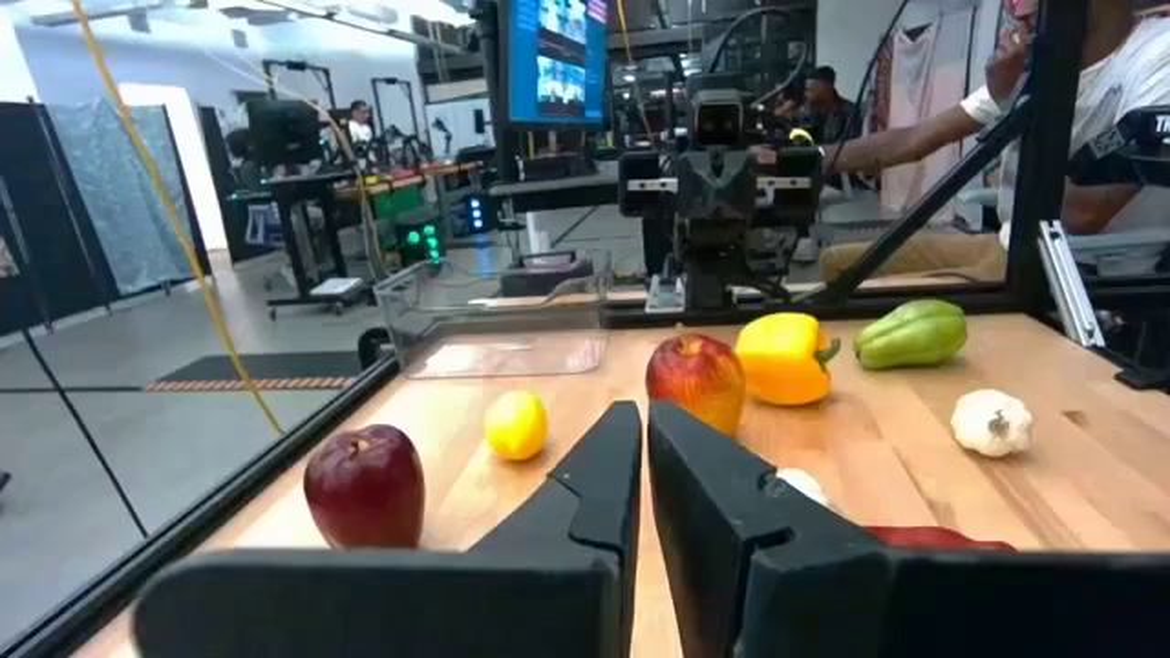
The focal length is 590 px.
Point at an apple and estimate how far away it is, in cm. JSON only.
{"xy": [362, 474], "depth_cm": 34.4}
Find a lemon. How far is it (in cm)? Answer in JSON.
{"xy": [514, 421], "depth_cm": 46.5}
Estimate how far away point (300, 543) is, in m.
0.40
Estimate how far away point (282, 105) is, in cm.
392.3
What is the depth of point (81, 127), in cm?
463.5
